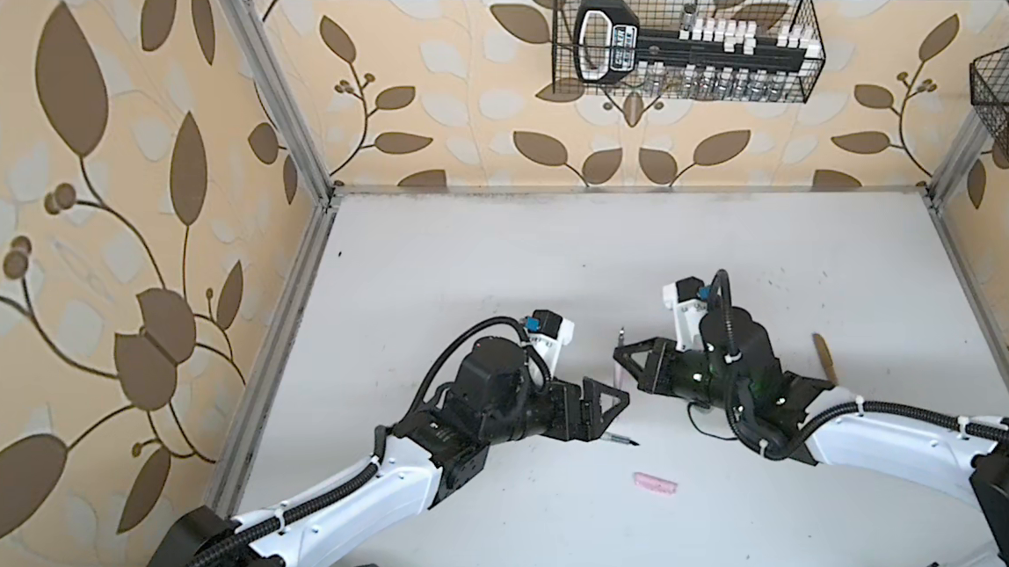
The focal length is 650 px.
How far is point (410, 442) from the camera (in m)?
0.606
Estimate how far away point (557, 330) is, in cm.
76.5
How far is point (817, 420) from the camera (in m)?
0.601
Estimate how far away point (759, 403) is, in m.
0.678
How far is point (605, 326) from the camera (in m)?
0.849
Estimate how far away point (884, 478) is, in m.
0.564
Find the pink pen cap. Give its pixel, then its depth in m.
(648, 480), 0.876 m
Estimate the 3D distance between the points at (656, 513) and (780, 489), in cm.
16.8
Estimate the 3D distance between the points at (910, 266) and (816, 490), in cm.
45.7
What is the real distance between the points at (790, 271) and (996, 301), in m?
0.353
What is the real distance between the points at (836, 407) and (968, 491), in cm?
13.2
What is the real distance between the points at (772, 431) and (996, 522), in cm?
21.8
